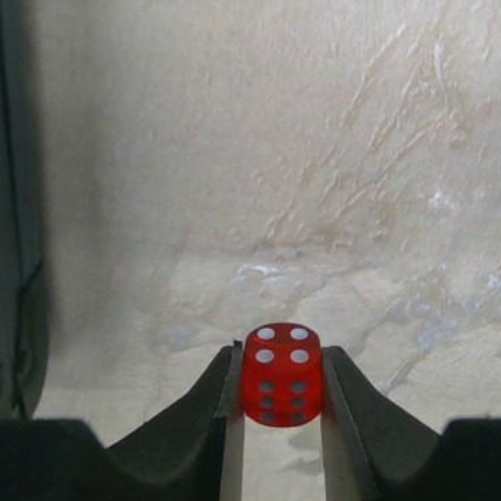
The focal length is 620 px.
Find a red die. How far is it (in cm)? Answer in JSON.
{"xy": [281, 367], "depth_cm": 12.6}
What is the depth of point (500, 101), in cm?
16.7
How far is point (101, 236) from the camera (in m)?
0.176
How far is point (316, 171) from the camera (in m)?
0.172
